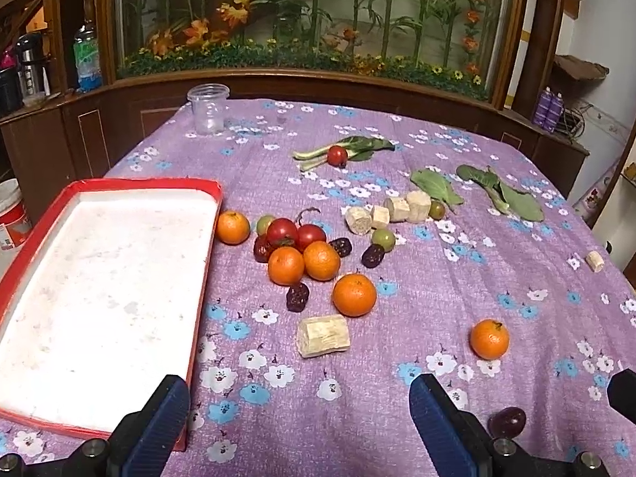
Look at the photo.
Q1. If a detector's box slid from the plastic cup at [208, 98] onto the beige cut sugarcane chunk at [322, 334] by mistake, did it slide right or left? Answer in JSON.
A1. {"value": "right"}

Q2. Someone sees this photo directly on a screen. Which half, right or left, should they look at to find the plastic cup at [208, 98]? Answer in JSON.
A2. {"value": "left"}

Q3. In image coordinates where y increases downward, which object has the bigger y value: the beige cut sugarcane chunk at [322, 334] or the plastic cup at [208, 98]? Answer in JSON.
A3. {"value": "the beige cut sugarcane chunk"}

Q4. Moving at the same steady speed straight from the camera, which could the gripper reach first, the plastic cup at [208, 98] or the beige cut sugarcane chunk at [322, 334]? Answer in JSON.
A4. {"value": "the beige cut sugarcane chunk"}

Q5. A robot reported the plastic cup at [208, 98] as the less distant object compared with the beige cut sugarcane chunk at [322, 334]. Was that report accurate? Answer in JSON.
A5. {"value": "no"}

